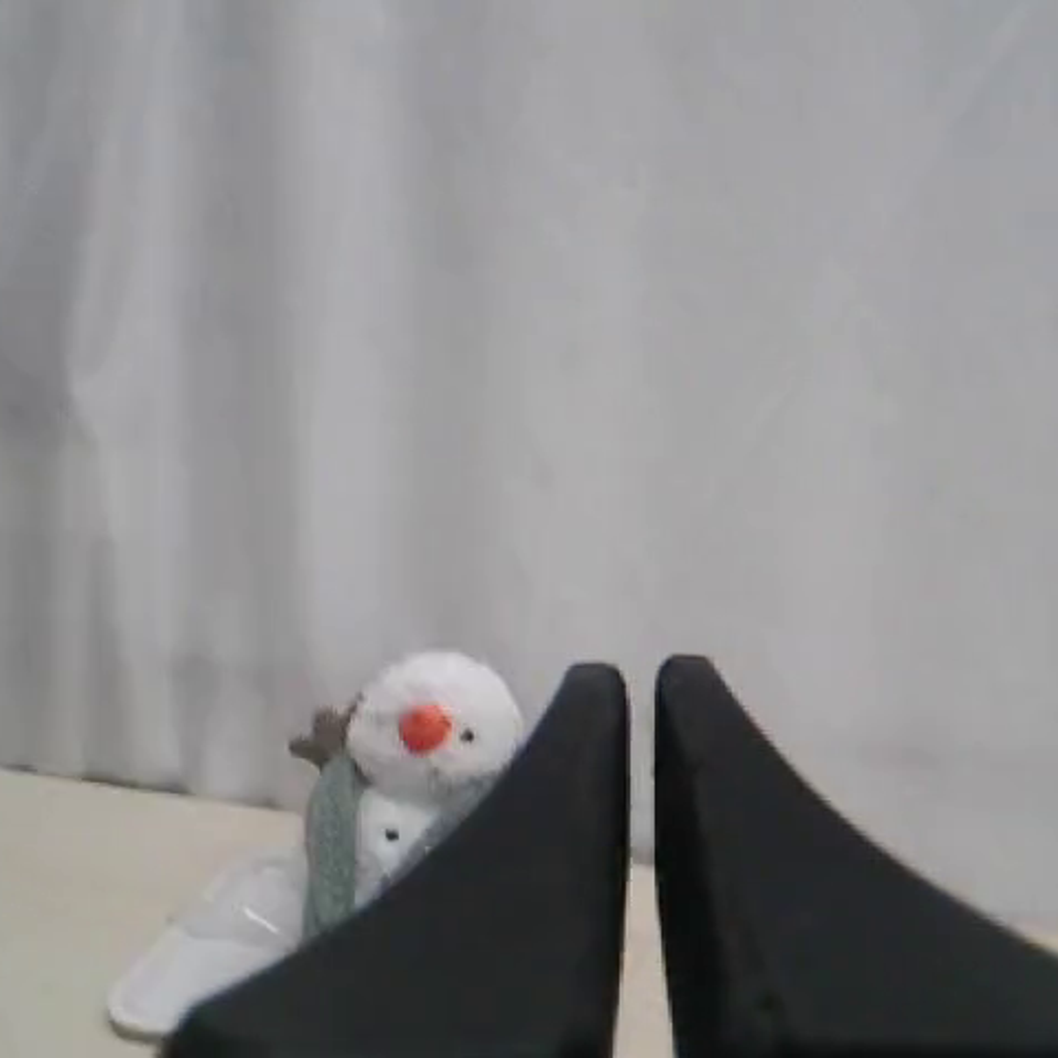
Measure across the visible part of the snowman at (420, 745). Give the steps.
Physical span ~ 15.2 cm
Edge pixels: (305, 840), (501, 680)
Span in the image = sqrt((501 - 305)**2 + (840 - 680)**2) = 253 px
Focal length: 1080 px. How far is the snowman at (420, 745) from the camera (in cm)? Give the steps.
Distance from the camera = focal length * physical span / span in the image = 1080 * 15.2 / 253 = 64.9 cm
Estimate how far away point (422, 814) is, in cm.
66.9
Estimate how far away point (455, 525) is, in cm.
82.6
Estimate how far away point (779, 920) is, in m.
0.066
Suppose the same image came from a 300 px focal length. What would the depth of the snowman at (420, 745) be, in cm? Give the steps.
Distance from the camera = focal length * physical span / span in the image = 300 * 15.2 / 253 = 18.0 cm
